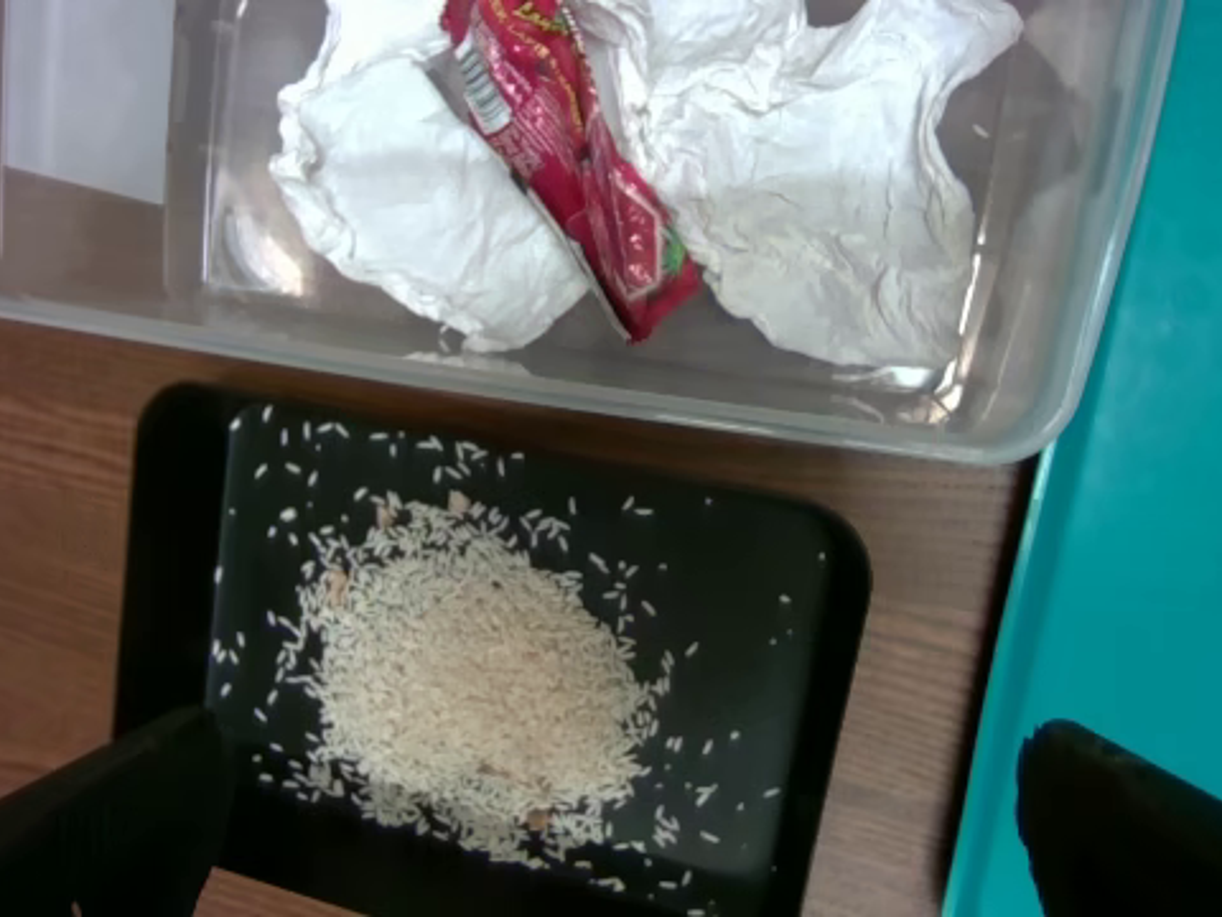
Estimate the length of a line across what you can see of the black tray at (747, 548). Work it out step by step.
Actual size ≈ 27.7 cm
Edges: (124, 618), (834, 755)
Size in pixels = sqrt((834 - 124)^2 + (755 - 618)^2) = 723 px
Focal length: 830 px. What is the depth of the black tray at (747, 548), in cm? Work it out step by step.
Depth = focal length * actual size / size in pixels = 830 * 27.7 / 723 = 31.8 cm
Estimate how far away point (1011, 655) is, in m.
0.28
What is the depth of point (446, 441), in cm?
32.2
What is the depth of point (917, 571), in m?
0.29
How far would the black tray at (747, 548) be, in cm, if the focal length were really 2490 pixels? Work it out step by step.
Depth = focal length * actual size / size in pixels = 2490 * 27.7 / 723 = 95.4 cm
